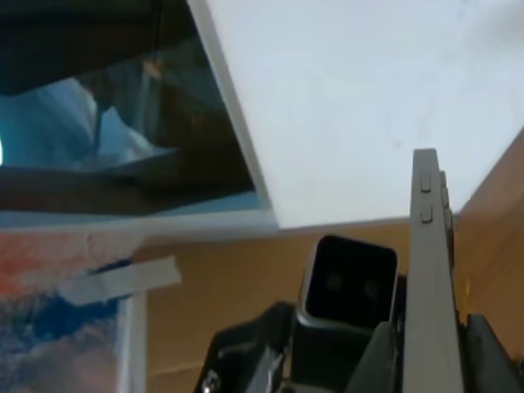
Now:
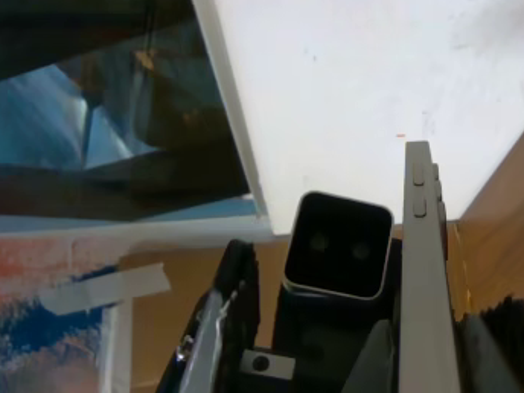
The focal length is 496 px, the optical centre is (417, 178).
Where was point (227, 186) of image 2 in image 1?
[232, 183]
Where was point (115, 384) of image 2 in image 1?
[131, 371]
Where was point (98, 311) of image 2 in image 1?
[114, 302]
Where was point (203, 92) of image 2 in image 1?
[207, 99]
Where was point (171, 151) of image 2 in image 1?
[178, 152]
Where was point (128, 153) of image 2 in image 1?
[138, 154]
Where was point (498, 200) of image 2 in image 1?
[495, 198]
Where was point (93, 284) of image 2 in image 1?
[109, 276]
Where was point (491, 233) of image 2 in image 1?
[488, 230]
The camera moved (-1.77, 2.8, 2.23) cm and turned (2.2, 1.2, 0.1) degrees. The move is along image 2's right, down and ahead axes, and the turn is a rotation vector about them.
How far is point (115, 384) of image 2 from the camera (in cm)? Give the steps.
Same point in image 1: (131, 371)
Lens distortion: small
Corrected for the turn = (131, 371) rotated by (-2.2, -1.2, -0.1) degrees = (113, 396)
Parallax in y = 396 − 384 = 12 px
Pixels from centre = 396 − 178 = 218 px
Depth = (focal length × move down − pixels from centre × move ahead) ÷ parallax = (496 × 2.8 − 218 × 2.23) ÷ 12 = (1388.8 − 486.14) ÷ 12 = 902.66 ÷ 12 = 75.2 cm
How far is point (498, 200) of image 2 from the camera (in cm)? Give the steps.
Same point in image 1: (495, 198)
Lens distortion: small
Corrected for the turn = (495, 198) rotated by (-2.2, -1.2, -0.1) degrees = (485, 217)
Parallax in y = 217 − 200 = 17 px
Pixels from centre = 217 − 178 = 39 px
Depth = (focal length × move down − pixels from centre × move ahead) ÷ parallax = (496 × 2.8 − 39 × 2.23) ÷ 17 = (1388.8 − 86.97) ÷ 17 = 1301.83 ÷ 17 = 76.6 cm
